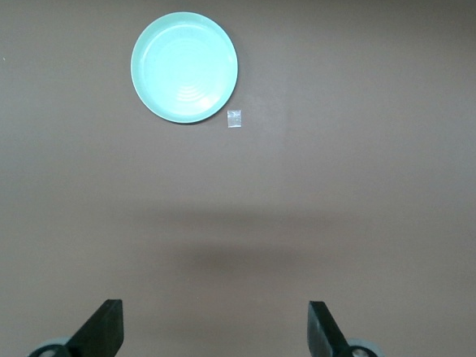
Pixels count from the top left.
- How far does the hand need to go straight ahead to be even with the small white square? A rough figure will do.
- 412 mm
- What up/down adjustment of the end effector, in its own frame, centers it on the small white square? A rough figure will do.
- up 157 mm
- Sideways, where's the small white square compared to the fingertips? A rough figure will do.
- right 3 mm
